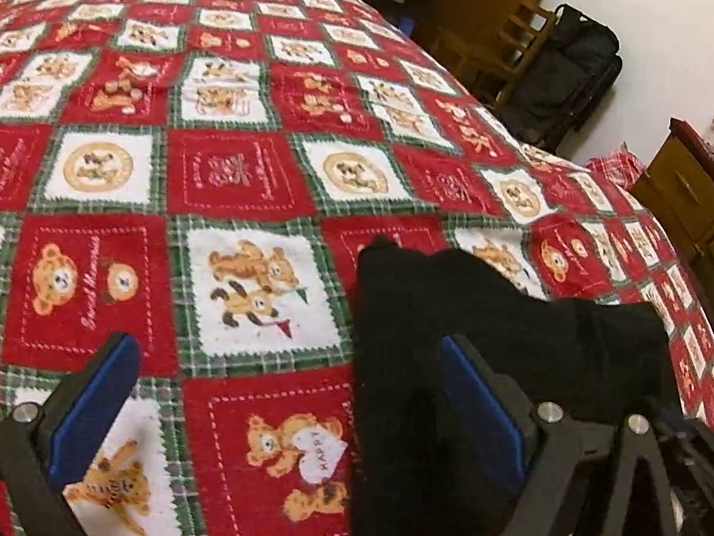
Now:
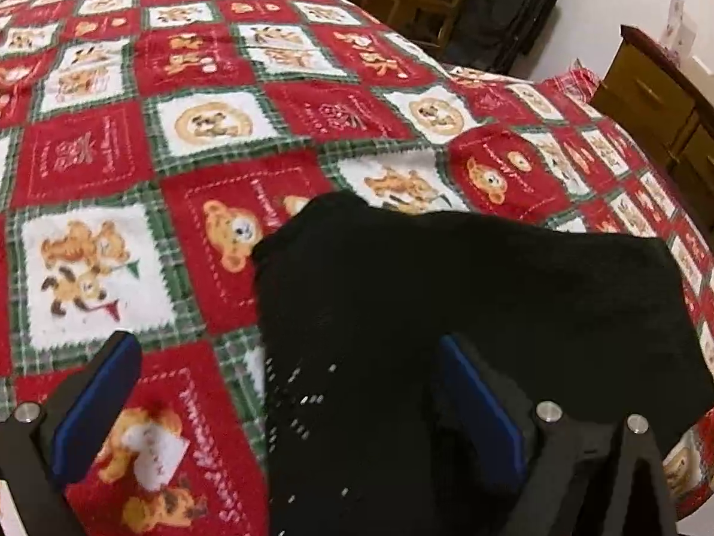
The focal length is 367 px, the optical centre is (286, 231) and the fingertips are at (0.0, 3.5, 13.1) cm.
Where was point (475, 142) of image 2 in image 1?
[549, 226]
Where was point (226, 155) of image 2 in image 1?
[375, 208]
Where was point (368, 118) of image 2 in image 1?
[472, 193]
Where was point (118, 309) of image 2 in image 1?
[290, 328]
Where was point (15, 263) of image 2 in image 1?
[178, 268]
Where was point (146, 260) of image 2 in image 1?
[313, 289]
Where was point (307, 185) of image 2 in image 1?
[433, 246]
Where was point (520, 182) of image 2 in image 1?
[578, 265]
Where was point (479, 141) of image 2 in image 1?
[551, 226]
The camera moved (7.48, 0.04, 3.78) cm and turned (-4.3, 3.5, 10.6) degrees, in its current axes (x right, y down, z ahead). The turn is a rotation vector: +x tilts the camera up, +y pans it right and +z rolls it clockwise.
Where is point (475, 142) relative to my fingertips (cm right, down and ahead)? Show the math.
In image 1: (549, 226)
Lens distortion: too large to triangulate
Depth by eye ≈ 25.3 cm
Right of the camera ≈ 14.7 cm
Down from the camera ≈ -7.0 cm
From the fingertips = (right, down, depth) − fingertips = (14.7, -7.0, 25.3) − (0.0, 3.5, 13.1) = (14.7, -10.5, 12.2) cm
Between the fingers? no
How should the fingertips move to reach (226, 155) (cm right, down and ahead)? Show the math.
In image 1: (375, 208)
Lens distortion: small
Corrected for the turn = (375, 208) rotated by (4.3, -3.5, -10.6) degrees = (344, 167)
Parallax in x = 344 − 226 = 118 px
Pixels from centre = 344 − 286 = 58 px
Depth = (focal length × move right − pixels from centre × move ahead) / parallax = (367 × 7.48 − 58 × 3.78) / 118 = (2745.16 − 219.24) / 118 = 2525.92 / 118 = 21.4 cm
Right of the camera ≈ -3.6 cm
Down from the camera ≈ -4.6 cm
From the fingertips = (right, down, depth) − fingertips = (-3.6, -4.6, 21.4) − (0.0, 3.5, 13.1) = (-3.6, -8.1, 8.3) cm
Between the fingers? no
